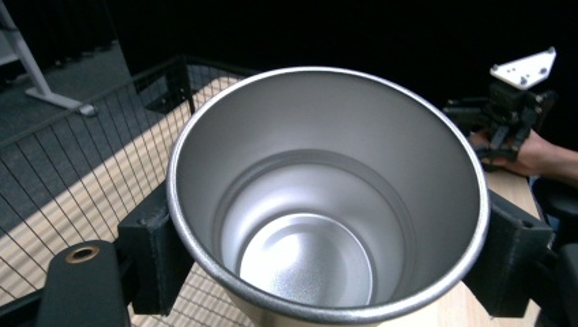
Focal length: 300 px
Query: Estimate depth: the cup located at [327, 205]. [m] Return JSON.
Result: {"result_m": 0.11}
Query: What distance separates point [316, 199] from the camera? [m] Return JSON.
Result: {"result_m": 0.11}
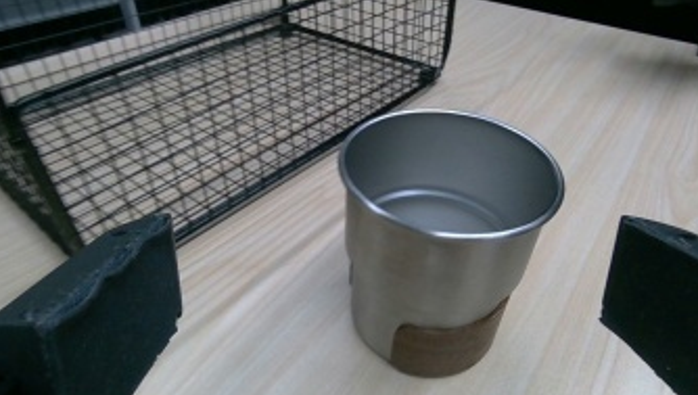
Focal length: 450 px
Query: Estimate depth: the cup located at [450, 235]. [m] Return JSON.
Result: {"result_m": 0.13}
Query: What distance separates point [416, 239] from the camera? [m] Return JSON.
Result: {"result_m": 0.13}
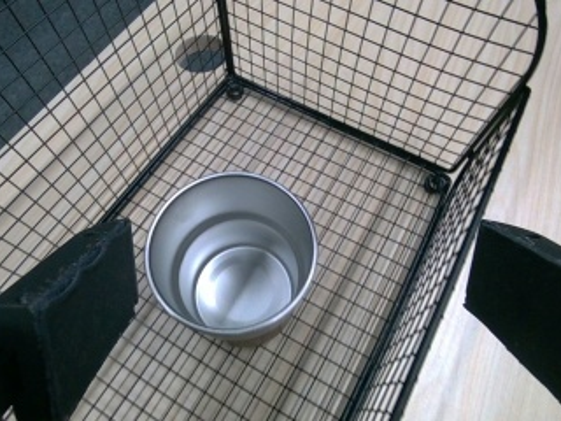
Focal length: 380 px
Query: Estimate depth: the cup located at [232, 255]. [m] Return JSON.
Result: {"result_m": 0.25}
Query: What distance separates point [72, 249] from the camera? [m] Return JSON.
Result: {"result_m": 0.07}
